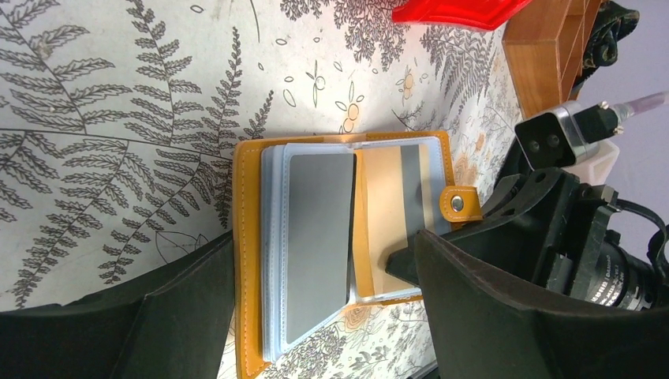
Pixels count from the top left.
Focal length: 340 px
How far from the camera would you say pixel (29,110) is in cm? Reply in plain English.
That's 8.7 cm.
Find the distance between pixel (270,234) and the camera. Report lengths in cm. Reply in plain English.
That's 13.1 cm.
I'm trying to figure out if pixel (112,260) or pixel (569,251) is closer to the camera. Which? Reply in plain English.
The closer one is pixel (112,260).
